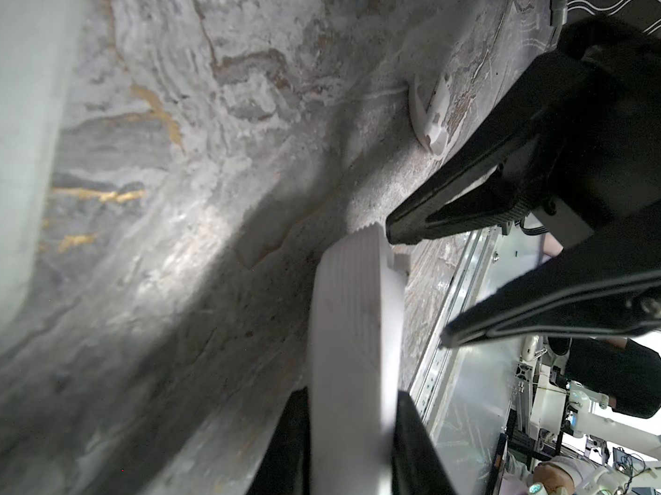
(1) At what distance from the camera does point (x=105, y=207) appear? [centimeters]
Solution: 7.0 cm
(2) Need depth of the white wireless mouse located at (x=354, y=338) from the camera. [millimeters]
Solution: 81 mm
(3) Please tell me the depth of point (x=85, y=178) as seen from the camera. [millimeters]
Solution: 67 mm
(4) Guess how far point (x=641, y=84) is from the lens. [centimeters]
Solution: 8.7 cm
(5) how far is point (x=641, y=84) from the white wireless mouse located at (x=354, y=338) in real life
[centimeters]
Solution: 11.3 cm
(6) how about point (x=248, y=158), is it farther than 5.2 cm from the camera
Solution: yes
